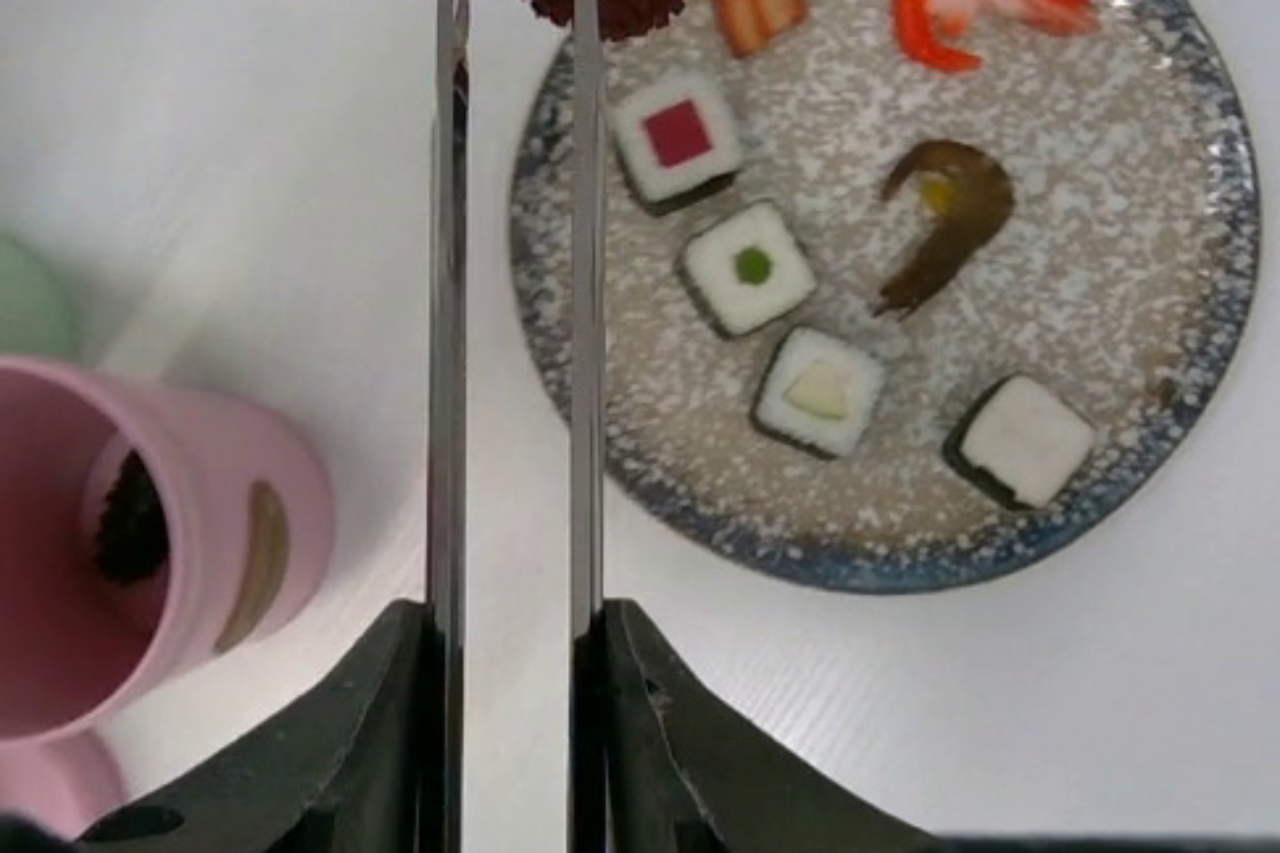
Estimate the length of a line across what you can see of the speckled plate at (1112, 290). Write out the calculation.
Physical size ≈ 23.8 cm
Edge pixels: (609, 229), (1257, 229)
Apparent size = 1257 − 609 = 648 px
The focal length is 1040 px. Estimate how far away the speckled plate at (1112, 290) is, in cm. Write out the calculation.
Depth = focal length × physical size ÷ apparent size = 1040 × 23.8 ÷ 648 = 38.2 cm
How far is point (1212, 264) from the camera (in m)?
0.380
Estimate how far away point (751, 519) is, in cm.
39.6
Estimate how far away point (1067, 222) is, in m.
0.391
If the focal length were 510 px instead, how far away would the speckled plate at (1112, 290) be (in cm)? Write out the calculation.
Depth = focal length × physical size ÷ apparent size = 510 × 23.8 ÷ 648 = 18.7 cm
